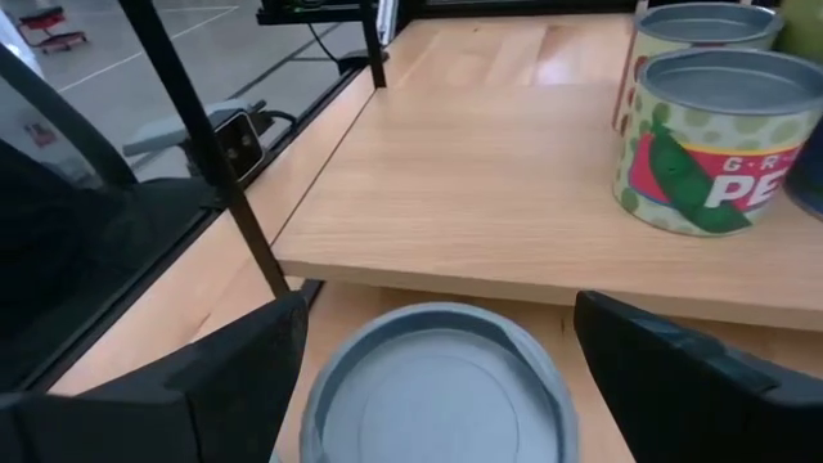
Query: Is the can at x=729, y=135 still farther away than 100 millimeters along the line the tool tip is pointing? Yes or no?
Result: no
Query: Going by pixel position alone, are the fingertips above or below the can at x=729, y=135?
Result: below
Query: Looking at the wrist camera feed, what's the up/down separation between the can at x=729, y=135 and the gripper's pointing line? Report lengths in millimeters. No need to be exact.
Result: 36 millimeters up
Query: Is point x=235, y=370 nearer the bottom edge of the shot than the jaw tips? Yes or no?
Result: yes
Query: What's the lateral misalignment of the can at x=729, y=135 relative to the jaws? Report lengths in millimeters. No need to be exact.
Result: 108 millimeters to the right
